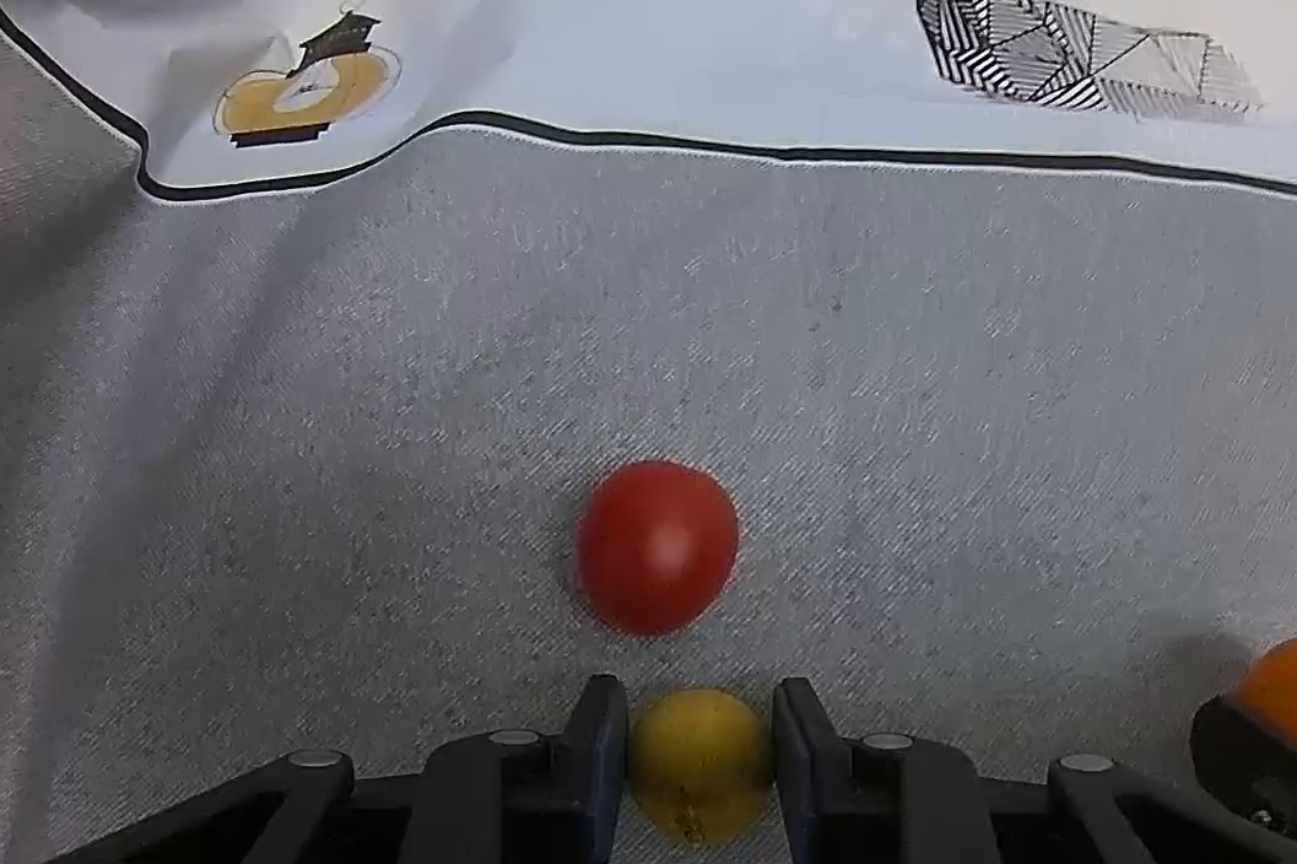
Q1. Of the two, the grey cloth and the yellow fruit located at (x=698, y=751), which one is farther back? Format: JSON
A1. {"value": "grey cloth"}

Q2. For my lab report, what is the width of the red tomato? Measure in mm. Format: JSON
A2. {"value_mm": 30}

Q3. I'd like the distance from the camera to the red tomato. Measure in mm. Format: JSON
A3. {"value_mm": 170}

